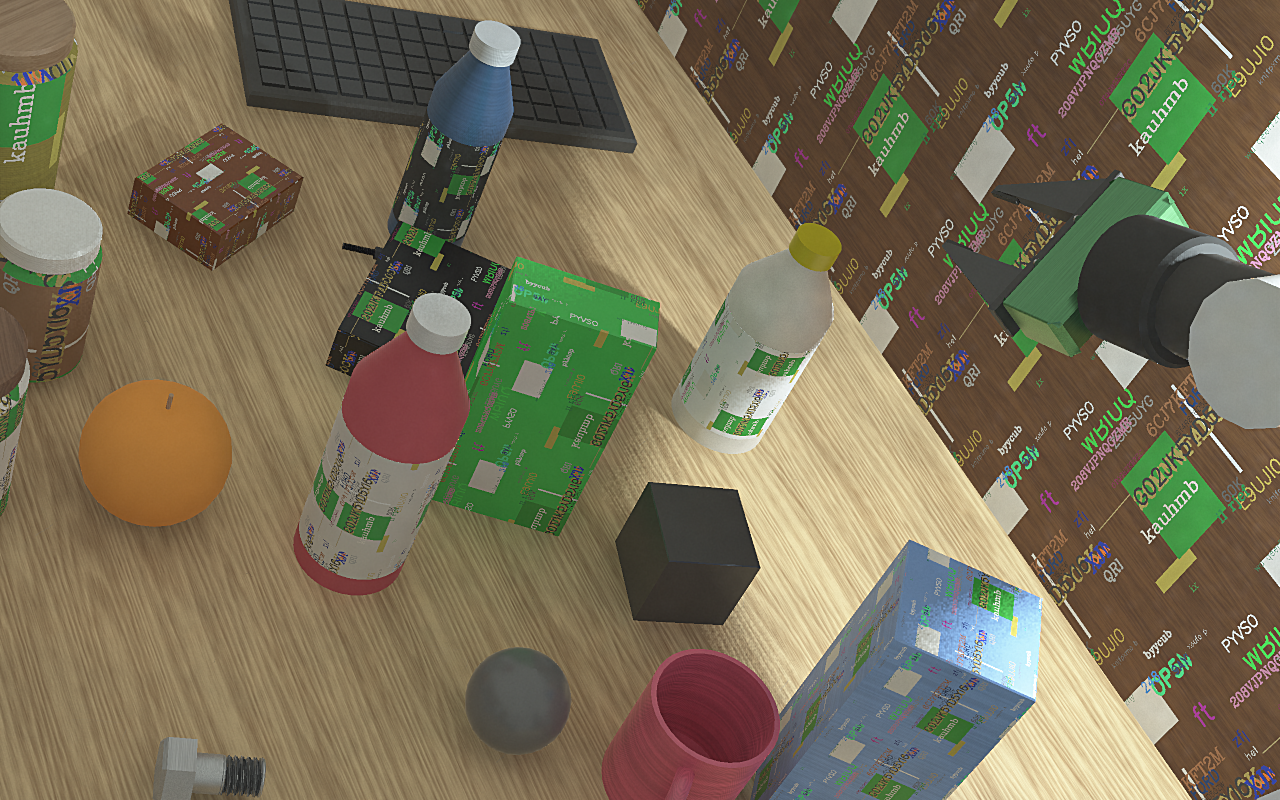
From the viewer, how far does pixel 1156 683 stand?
43.84 inches

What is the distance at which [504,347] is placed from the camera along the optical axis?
95.2 cm

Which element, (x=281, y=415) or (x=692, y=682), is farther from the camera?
(x=281, y=415)

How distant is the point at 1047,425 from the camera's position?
116.7cm

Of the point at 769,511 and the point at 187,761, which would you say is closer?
the point at 187,761

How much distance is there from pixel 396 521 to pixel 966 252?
1.212ft

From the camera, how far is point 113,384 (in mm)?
1014

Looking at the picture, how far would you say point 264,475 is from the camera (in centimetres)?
100.8

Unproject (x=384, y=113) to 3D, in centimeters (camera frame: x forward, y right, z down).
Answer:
(126.3, -18.5, -20.8)

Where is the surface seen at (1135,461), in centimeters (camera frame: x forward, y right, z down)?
(110.8, 31.5, 3.9)

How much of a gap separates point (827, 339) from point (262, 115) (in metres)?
0.44

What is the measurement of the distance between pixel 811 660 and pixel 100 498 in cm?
42.9

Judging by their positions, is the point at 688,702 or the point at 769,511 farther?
the point at 769,511

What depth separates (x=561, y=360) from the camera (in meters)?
0.96

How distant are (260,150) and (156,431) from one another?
0.995ft

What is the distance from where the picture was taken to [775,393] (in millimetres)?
1127

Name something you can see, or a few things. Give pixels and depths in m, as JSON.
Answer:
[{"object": "ball", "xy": [517, 701], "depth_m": 0.901}, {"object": "box", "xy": [214, 196], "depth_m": 1.105}]

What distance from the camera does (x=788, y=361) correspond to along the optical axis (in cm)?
110.4
